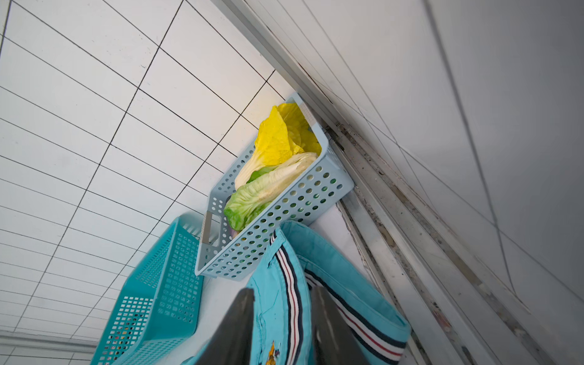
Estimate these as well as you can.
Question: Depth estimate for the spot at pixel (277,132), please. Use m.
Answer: 0.32 metres

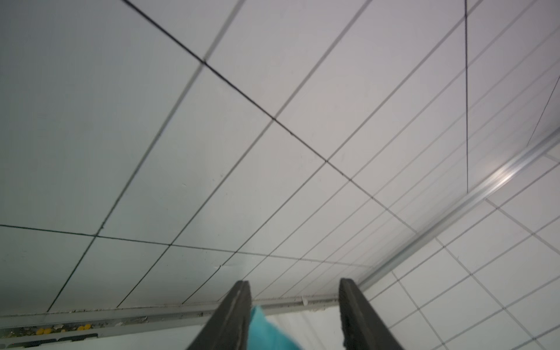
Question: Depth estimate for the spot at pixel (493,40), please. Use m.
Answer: 0.23 metres

